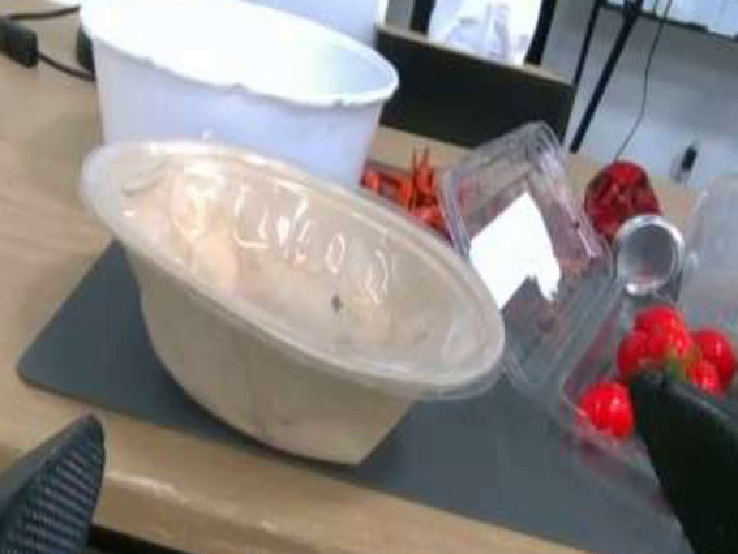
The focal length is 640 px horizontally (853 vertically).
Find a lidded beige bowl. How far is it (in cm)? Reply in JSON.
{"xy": [284, 287], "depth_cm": 33.2}
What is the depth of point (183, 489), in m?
0.25
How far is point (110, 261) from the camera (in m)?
0.37
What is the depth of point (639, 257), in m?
0.48
